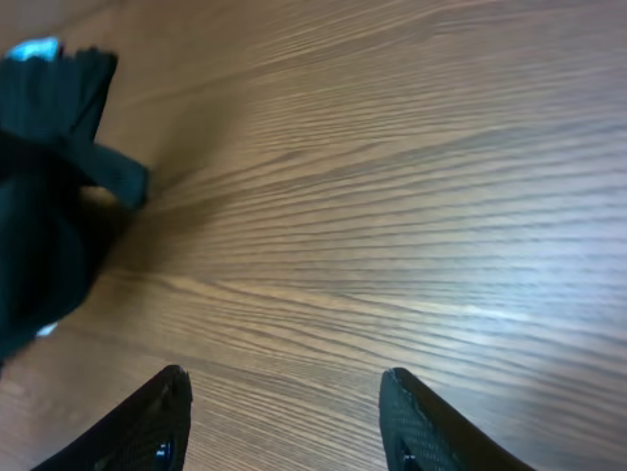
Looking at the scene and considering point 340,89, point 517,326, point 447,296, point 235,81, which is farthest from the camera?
point 235,81

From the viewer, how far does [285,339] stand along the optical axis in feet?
1.135

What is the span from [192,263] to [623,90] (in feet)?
1.171

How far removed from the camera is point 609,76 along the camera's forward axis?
0.880 ft

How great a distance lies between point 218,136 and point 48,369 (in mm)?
362

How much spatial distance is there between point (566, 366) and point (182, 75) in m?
0.448

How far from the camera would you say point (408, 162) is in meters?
0.321

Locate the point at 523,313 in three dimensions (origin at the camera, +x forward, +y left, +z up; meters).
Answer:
(0.268, -0.128, -0.048)

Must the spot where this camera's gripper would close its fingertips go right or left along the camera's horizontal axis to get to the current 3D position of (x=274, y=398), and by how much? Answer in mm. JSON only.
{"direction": "left", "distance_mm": 25}

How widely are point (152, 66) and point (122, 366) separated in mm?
354

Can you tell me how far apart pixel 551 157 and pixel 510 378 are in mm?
140

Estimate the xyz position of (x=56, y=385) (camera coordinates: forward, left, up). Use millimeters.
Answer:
(488, 310, -181)

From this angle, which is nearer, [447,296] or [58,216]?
[447,296]

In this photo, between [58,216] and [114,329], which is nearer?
[58,216]

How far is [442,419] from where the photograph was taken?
69mm

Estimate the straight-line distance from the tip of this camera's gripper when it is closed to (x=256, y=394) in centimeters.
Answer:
27.6

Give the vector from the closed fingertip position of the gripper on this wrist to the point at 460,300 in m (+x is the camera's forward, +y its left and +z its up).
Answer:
(0.192, -0.103, -0.008)

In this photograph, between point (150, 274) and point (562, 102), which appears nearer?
point (562, 102)

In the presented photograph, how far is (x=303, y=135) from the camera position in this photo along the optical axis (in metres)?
0.373

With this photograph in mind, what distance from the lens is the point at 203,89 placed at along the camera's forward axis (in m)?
0.450

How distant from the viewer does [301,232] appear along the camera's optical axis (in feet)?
1.170

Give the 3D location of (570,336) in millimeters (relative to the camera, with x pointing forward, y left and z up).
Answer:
(255, -148, -59)

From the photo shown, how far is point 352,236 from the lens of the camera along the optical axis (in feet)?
1.093

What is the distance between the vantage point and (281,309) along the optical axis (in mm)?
353

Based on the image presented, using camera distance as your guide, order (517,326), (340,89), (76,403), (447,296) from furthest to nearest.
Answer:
(76,403) > (340,89) > (447,296) > (517,326)

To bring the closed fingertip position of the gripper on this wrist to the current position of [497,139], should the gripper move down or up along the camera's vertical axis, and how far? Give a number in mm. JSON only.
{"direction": "up", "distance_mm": 99}

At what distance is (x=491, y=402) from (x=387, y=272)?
0.105 m
